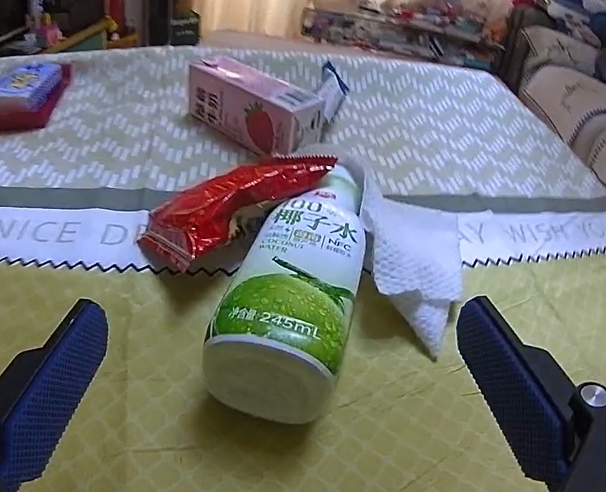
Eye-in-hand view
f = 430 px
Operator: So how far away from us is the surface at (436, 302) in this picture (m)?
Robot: The distance from the camera to the surface at (436, 302) is 0.222m.
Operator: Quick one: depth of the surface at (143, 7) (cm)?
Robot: The surface at (143, 7) has a depth from the camera of 208.9cm.
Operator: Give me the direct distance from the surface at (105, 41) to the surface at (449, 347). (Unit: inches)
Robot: Between the surface at (105, 41) and the surface at (449, 347), the distance is 88.5in.
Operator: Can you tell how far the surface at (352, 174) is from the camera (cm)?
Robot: From the lens, the surface at (352, 174) is about 25.2cm away.
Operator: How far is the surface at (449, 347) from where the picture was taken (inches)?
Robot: The z-distance from the camera to the surface at (449, 347) is 8.7in.
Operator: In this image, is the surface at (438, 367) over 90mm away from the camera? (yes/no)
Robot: Yes.
